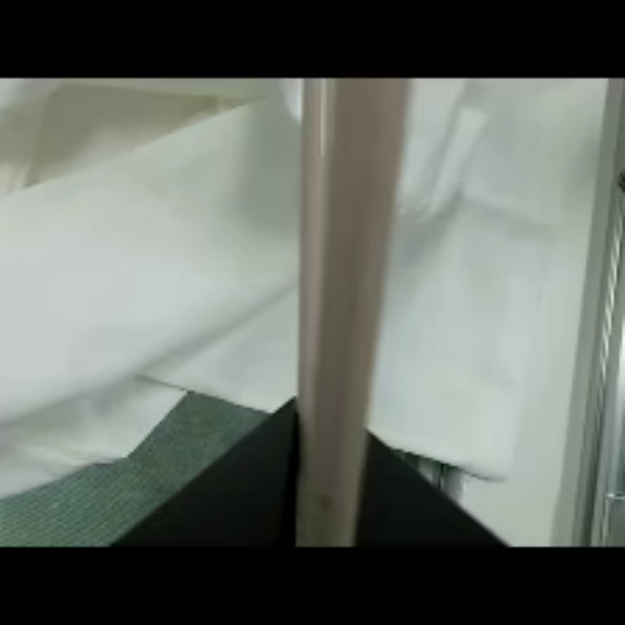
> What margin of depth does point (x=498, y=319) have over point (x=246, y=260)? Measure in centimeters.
5.2
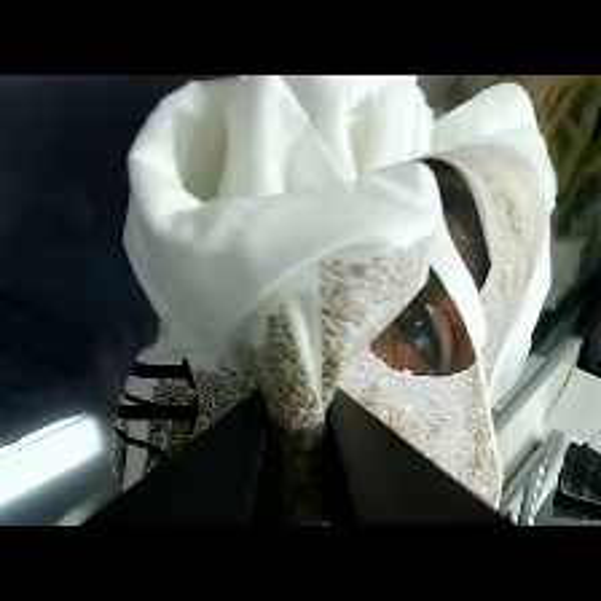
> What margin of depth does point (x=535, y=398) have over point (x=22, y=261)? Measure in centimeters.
52.2
